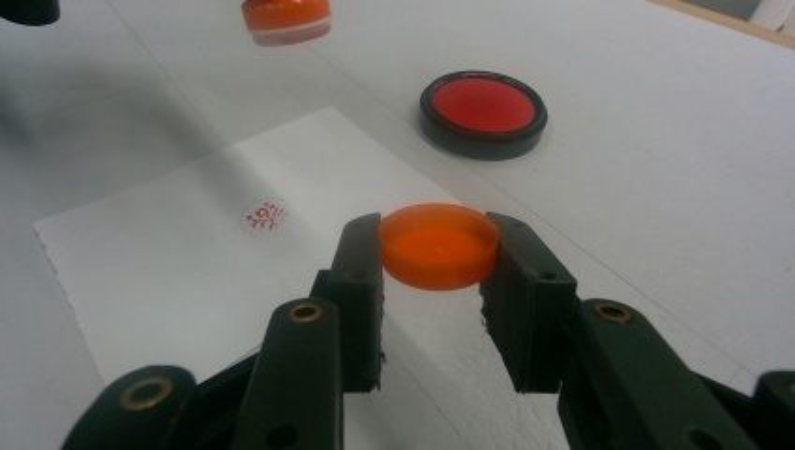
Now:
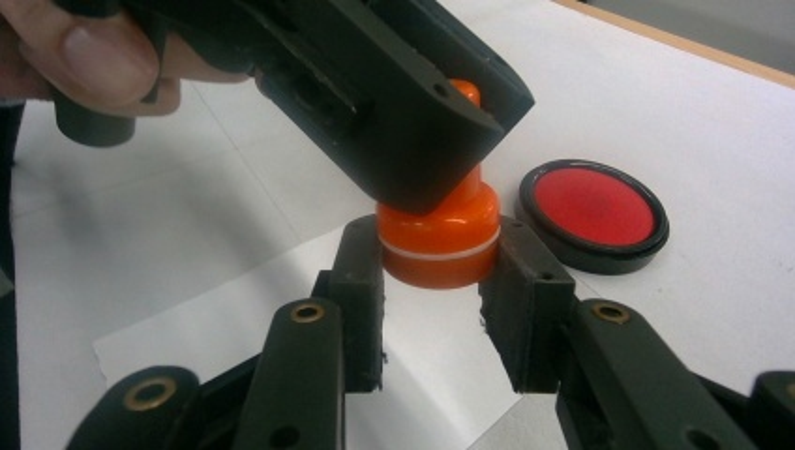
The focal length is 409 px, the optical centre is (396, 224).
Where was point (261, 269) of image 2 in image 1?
[189, 168]
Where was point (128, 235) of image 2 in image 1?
[66, 148]
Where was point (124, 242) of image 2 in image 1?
[63, 154]
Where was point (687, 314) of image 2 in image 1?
[556, 185]
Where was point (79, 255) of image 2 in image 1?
[20, 165]
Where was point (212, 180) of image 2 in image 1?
[146, 104]
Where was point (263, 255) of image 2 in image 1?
[191, 158]
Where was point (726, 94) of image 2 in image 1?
[630, 21]
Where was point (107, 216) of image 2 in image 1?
[46, 135]
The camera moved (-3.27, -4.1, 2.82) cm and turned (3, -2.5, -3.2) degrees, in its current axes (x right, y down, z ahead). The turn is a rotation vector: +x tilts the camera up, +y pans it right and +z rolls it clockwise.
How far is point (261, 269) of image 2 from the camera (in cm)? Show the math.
Same point in image 1: (189, 168)
Lens distortion: small
Without the rotation = (189, 168) rotated by (-3, 2.5, 3.2) degrees = (215, 180)
Parallax in y = 180 - 269 = -89 px
Pixels from centre = 180 - 224 = -44 px
Depth = (focal length · move down - pixels from centre · move ahead) / parallax = (409 · (-4.1) - (-44) · 2.82) / (-89) = (-1676.9 - (-124.08)) / (-89) = -1552.82 / (-89) = 17.4 cm
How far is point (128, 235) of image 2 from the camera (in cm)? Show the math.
Same point in image 1: (66, 148)
Lens distortion: small
Without the rotation = (66, 148) rotated by (-3, 2.5, 3.2) degrees = (101, 155)
Parallax in y = 155 - 235 = -80 px
Pixels from centre = 155 - 224 = -69 px
Depth = (focal length · move down - pixels from centre · move ahead) / parallax = (409 · (-4.1) - (-69) · 2.82) / (-80) = (-1676.9 - (-194.58)) / (-80) = -1482.32 / (-80) = 18.5 cm
